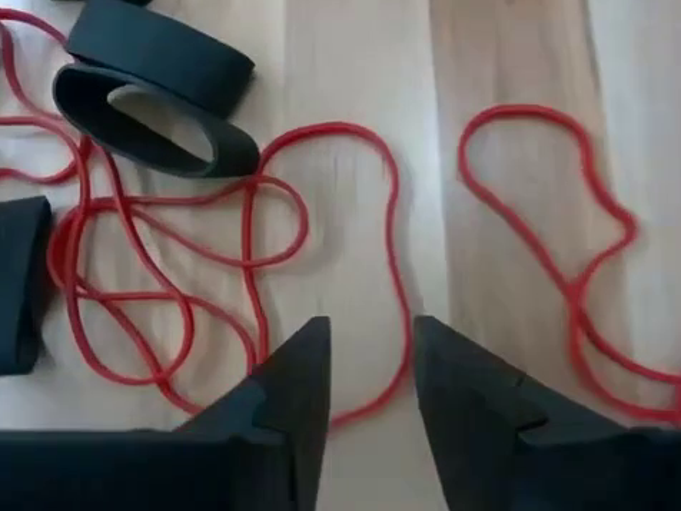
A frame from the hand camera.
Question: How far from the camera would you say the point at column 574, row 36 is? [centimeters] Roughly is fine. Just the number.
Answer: 13

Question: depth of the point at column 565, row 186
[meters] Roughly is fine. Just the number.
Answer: 0.12

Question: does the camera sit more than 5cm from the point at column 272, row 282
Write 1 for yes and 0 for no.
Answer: 1

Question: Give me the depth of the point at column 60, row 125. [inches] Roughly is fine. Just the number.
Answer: 6

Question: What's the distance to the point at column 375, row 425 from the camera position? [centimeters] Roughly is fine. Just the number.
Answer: 12

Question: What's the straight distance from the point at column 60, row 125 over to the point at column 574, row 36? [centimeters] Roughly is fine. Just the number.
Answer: 16

